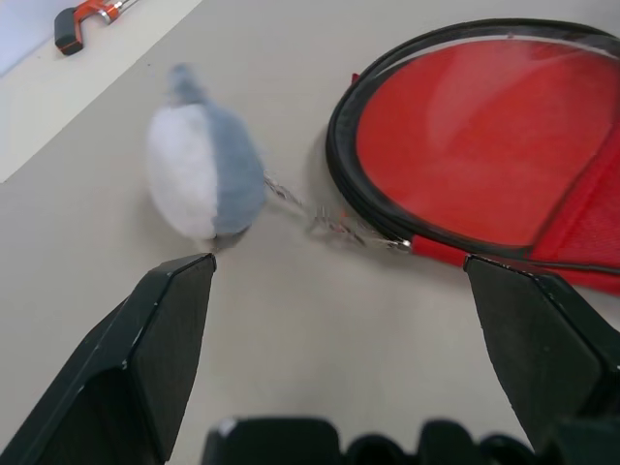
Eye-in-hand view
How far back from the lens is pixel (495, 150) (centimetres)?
Roughly 21.6 centimetres.
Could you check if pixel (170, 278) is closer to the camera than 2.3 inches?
No
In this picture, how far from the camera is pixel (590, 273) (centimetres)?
About 17.0 centimetres.
